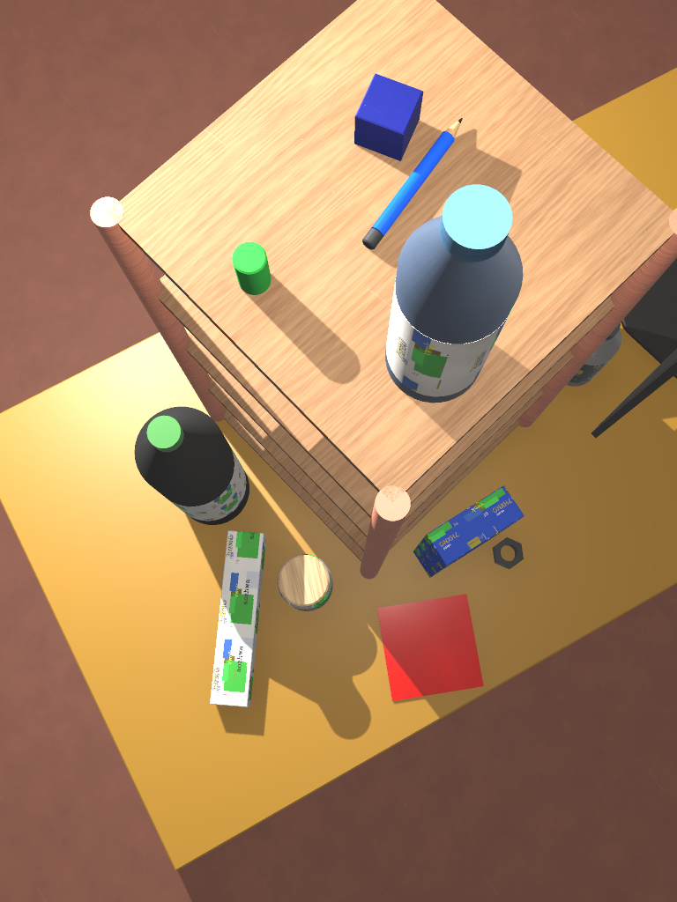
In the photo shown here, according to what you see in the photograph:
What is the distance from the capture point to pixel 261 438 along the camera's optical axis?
96.8cm

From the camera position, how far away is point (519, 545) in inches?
42.01

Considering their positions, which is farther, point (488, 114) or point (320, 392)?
point (488, 114)

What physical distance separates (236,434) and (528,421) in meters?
0.357

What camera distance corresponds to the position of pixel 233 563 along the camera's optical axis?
3.418ft

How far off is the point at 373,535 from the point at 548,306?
207 millimetres

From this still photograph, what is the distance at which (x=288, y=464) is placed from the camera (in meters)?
0.962

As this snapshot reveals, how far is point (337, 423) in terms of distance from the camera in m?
0.564

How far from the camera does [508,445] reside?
3.640 feet

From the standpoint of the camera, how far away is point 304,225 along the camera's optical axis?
1.941ft

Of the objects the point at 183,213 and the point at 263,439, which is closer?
the point at 183,213

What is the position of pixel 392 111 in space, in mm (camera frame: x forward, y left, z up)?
(571, -34, 216)

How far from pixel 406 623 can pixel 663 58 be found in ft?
5.075

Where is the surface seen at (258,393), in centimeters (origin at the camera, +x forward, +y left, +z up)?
(70.5, 6.3, 4.5)

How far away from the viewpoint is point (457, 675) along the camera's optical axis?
104.9 centimetres

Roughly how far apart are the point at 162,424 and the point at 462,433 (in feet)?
1.089
